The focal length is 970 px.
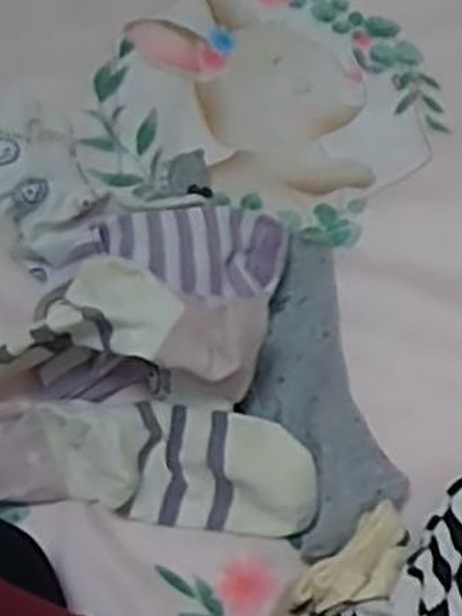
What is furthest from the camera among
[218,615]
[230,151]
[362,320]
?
[230,151]

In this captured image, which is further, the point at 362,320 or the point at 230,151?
the point at 230,151

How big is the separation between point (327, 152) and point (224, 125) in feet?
0.260

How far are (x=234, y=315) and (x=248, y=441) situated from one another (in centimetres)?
7.6

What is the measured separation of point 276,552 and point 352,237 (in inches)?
8.77

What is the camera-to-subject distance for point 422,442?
2.004 ft

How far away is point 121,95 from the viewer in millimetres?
701

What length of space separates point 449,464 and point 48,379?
25.2 centimetres

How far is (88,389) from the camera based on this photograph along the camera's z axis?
59.6 centimetres

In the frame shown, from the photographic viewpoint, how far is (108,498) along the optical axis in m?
0.565

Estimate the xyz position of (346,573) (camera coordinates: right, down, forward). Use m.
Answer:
(0.060, 0.138, 0.512)

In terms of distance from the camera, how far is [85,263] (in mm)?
573

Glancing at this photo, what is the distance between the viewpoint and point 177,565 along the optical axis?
0.568 meters

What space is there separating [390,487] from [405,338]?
0.113m

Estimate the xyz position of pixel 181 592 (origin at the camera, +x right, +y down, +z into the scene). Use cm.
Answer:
(-2.8, 16.1, 55.7)

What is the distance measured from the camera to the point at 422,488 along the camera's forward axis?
0.595m

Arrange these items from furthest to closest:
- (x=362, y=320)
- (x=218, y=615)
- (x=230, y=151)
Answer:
(x=230, y=151), (x=362, y=320), (x=218, y=615)

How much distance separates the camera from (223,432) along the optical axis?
22.52 inches

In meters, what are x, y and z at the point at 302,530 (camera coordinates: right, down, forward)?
(0.041, 0.130, 0.576)

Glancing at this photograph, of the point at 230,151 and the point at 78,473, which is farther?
the point at 230,151

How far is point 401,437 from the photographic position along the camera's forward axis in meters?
0.613

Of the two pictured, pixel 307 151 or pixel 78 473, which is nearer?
pixel 78 473

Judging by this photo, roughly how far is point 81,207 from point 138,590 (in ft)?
0.769
